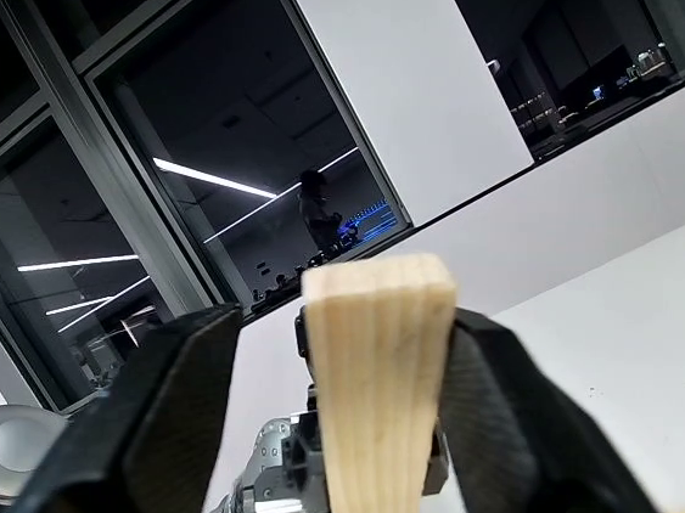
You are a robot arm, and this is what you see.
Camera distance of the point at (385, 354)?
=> It's about 3.2 inches away.
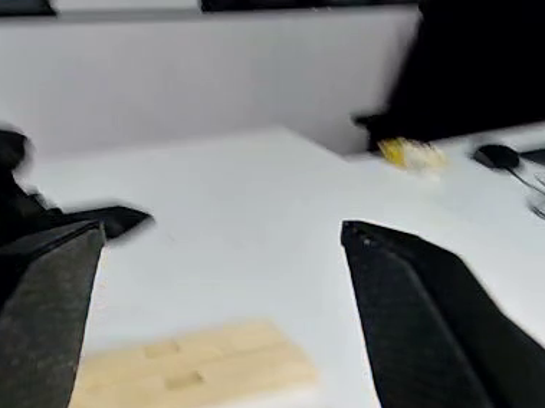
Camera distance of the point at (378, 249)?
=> It's about 3.3 inches away.
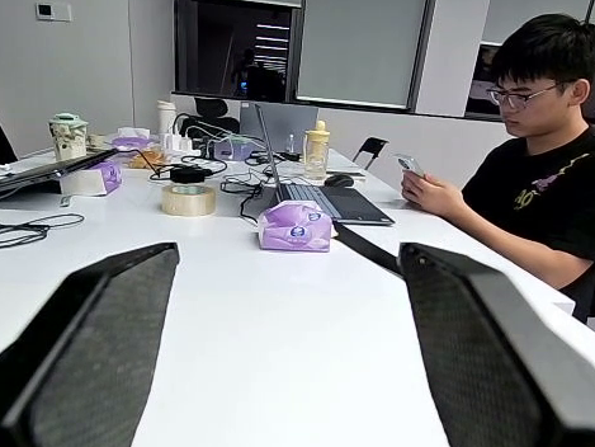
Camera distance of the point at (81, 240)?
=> It's about 24.3 inches away.
